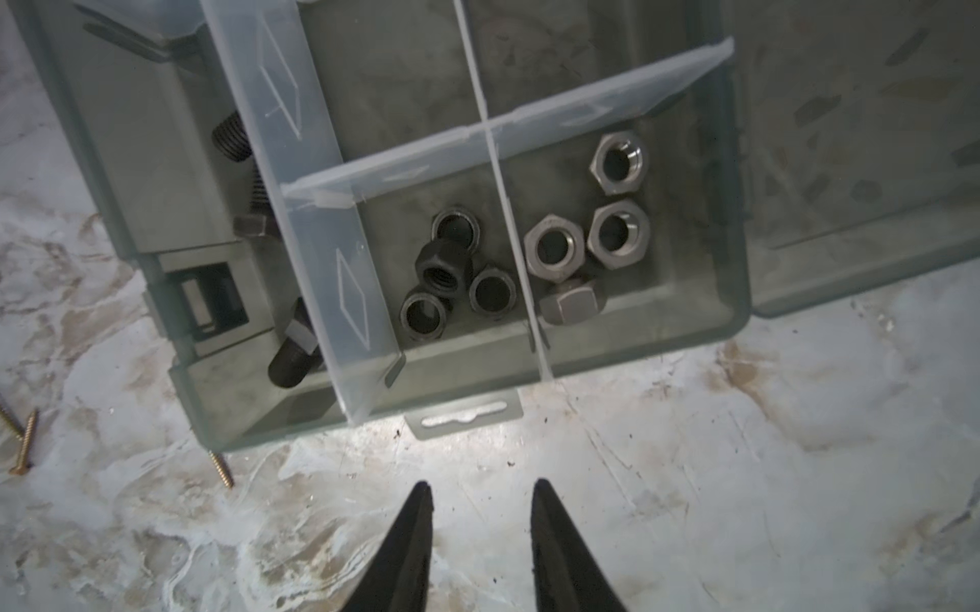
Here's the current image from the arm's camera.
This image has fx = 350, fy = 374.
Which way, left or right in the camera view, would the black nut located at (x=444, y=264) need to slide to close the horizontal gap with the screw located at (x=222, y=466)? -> left
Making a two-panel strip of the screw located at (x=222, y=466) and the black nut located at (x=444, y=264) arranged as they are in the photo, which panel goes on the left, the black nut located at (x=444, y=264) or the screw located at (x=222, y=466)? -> the screw
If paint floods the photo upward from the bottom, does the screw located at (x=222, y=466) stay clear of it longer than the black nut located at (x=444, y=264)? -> no
